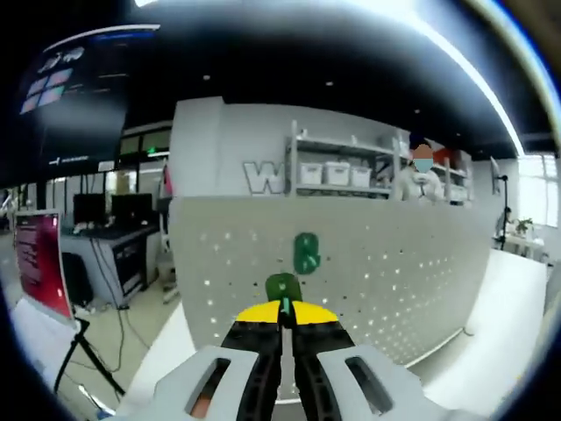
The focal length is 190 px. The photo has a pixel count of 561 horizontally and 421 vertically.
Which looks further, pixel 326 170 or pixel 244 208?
pixel 326 170

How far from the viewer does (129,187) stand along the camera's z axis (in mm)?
2661

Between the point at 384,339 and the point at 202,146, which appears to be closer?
the point at 384,339

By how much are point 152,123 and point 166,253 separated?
2553 millimetres

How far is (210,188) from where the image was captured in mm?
2403

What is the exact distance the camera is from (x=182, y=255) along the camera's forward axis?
0.564ft

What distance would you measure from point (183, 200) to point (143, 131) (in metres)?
3.817

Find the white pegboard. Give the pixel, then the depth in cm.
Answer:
[369,263], 19.6 cm

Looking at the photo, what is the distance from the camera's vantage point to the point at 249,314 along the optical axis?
9.0 cm

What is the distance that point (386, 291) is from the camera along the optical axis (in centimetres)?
20.5

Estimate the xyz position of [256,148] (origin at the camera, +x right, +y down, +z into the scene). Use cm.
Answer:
(-39.1, -95.9, 258.6)

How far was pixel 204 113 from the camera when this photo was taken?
2.297 metres

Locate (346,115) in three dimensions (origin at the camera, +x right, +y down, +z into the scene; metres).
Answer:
(1.073, -1.676, 2.708)

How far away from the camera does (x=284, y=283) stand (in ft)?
0.394

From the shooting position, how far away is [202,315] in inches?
7.10

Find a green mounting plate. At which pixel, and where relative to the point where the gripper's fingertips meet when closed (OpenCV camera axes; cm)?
[306, 253], offset (2.6, -1.2, 6.0)

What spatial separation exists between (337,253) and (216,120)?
2758mm

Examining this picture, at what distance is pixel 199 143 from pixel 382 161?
2928mm

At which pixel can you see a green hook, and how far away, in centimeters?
(284,287), 11.9 centimeters

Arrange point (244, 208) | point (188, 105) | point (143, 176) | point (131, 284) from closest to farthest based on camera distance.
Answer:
point (244, 208) < point (131, 284) < point (188, 105) < point (143, 176)
